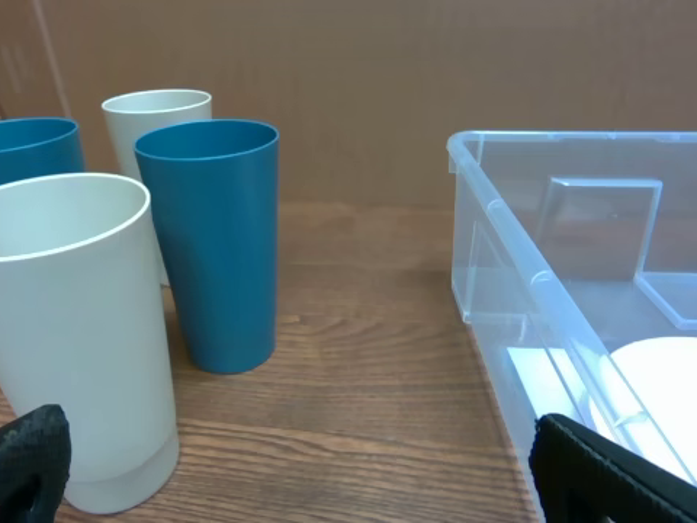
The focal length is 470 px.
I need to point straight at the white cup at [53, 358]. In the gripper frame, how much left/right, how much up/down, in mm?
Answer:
Left: 103 millimeters; down: 47 millimeters.
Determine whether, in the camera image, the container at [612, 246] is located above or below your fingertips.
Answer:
Above.
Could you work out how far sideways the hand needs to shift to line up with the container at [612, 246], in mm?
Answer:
Right: 273 millimeters.
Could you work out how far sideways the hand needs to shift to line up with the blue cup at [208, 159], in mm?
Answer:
Left: 52 millimeters.
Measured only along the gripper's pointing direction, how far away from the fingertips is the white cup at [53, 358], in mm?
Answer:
84 millimeters.
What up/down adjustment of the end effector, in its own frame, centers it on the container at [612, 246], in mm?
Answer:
Down: 98 millimeters.
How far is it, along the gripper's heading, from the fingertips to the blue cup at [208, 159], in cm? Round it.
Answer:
18 centimeters.
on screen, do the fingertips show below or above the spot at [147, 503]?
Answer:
Above.
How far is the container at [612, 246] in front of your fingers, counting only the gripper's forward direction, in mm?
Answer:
312 millimeters.
